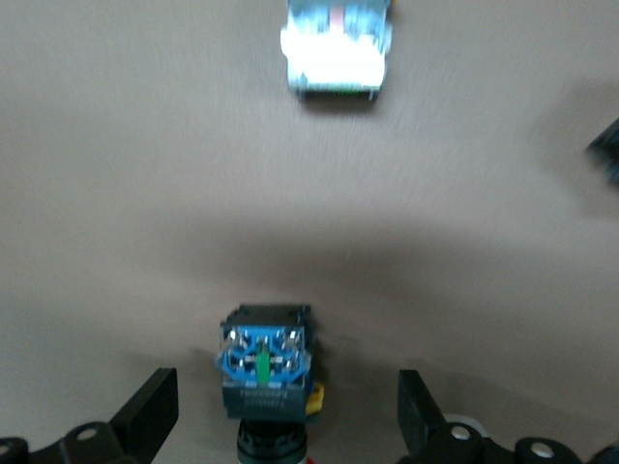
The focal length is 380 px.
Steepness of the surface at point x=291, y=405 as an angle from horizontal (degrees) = 3
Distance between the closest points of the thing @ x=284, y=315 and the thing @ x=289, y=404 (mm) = 16
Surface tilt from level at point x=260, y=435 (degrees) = 18
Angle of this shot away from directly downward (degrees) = 9
